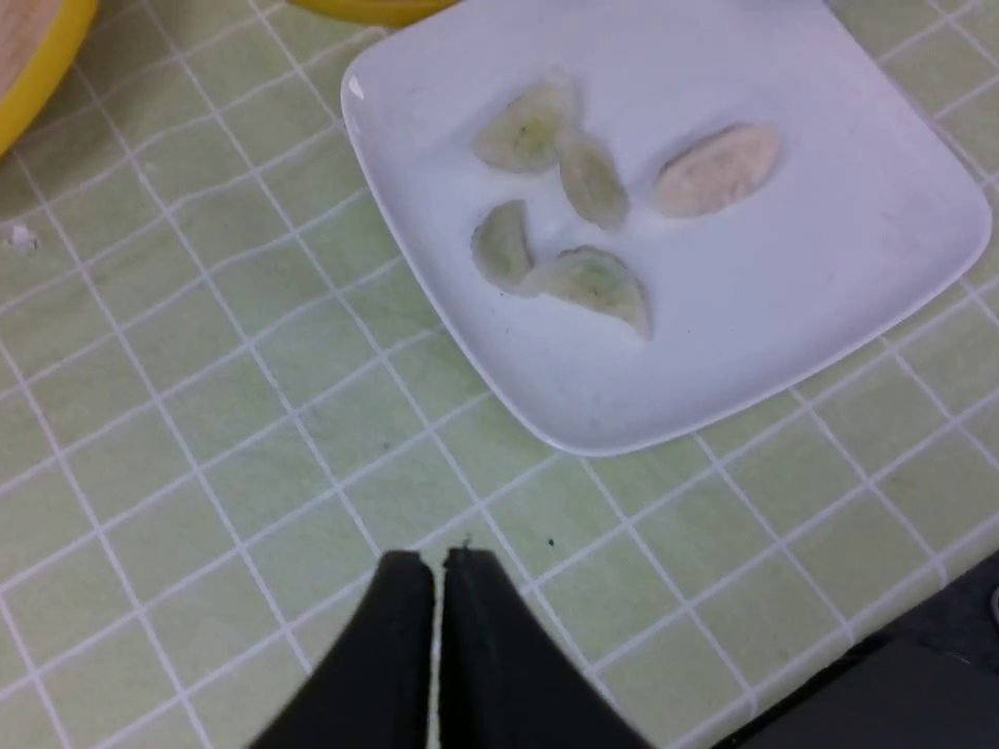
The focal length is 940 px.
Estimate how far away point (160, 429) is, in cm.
41.8
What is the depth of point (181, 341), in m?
0.431
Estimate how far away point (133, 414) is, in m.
0.421
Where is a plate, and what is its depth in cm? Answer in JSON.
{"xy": [784, 277], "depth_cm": 42.5}
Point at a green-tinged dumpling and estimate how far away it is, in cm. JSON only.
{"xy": [585, 279], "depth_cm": 41.2}
